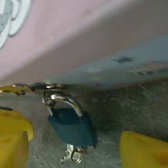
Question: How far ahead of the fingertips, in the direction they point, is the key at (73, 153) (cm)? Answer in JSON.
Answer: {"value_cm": 2.6}

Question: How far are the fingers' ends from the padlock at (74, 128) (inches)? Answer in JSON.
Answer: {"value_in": 0.2}

